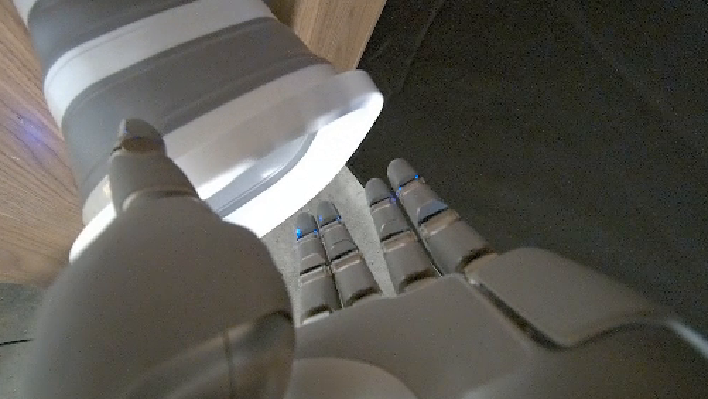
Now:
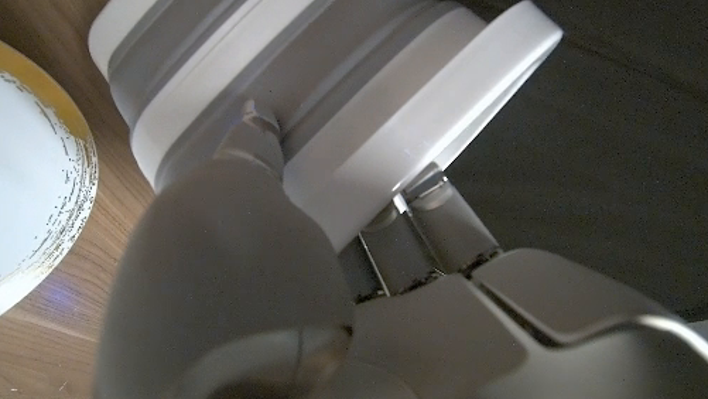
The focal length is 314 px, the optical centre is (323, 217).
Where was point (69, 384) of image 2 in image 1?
out of view
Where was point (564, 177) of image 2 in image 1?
[634, 229]
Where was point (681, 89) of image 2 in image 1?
out of view
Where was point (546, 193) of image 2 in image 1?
[598, 237]
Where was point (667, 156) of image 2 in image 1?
out of view
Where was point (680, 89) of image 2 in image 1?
out of view
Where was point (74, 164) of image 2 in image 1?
out of view
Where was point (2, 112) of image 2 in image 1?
out of view
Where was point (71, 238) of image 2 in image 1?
out of view
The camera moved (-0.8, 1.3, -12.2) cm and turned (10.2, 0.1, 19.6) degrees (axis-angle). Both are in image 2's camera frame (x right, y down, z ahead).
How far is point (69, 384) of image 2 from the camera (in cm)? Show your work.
In image 1: out of view, so can't triangulate
Depth by eye: about 46.2 cm
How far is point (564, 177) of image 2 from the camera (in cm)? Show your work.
In image 1: (634, 229)
Lens distortion: small
Corrected for the turn = (634, 229) rotated by (-10.2, -0.1, -19.6) degrees = (626, 179)
Parallax in x = 626 - 564 = 62 px
Pixels from centre = 626 - 323 = 303 px
Depth = (focal length * move right - pixels from centre * move ahead) / parallax = (314 * (-0.8) - 303 * (-12.2)) / 62 = (-251.2 - (-3696.6)) / 62 = 3445.4 / 62 = 55.6 cm
